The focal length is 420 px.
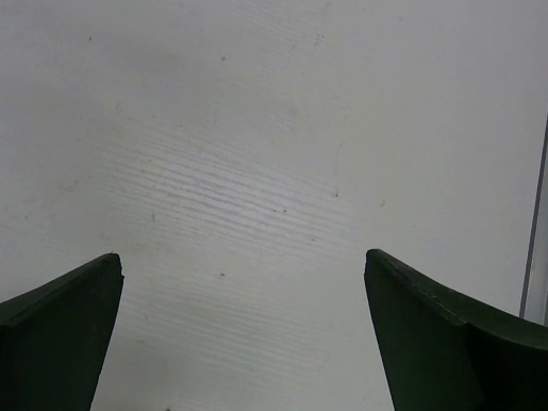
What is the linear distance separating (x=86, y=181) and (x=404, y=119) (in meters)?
0.23

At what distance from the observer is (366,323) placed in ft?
0.97

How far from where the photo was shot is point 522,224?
352 millimetres

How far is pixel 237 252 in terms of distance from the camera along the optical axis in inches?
10.78

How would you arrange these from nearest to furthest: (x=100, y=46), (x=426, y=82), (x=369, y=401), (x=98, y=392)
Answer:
(x=98, y=392)
(x=100, y=46)
(x=369, y=401)
(x=426, y=82)

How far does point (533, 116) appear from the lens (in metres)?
0.37

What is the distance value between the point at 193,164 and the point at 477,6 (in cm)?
28.9

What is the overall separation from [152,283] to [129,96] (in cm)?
12.0

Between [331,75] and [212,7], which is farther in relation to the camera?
[331,75]

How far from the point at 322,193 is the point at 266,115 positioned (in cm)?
6.7

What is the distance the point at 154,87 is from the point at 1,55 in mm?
91

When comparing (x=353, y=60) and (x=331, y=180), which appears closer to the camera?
(x=331, y=180)

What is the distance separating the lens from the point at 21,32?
0.25m

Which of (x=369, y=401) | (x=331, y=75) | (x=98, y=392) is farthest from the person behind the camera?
(x=331, y=75)

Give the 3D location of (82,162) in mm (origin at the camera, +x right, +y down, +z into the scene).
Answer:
(-117, -26, 251)

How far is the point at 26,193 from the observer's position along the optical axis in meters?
0.24

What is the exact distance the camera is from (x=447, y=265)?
1.060ft

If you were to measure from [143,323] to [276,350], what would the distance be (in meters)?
0.09

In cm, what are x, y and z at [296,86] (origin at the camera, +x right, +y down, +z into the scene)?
(1.6, -8.5, 30.4)

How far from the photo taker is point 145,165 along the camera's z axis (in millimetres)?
263

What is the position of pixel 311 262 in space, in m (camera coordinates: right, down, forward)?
(0.025, 0.039, 0.289)

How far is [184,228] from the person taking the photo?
265 mm

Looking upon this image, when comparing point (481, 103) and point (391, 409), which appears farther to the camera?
point (481, 103)
